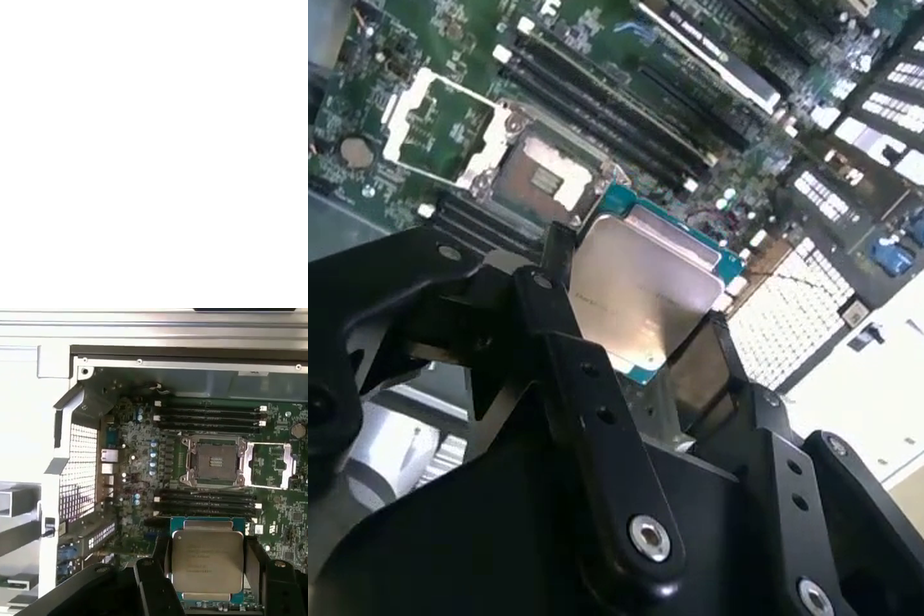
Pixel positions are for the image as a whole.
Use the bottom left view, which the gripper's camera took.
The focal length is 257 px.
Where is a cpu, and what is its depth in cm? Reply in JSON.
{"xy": [207, 563], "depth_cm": 15.5}
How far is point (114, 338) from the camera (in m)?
0.221
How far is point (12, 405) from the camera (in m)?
0.415
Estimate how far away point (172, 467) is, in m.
0.376
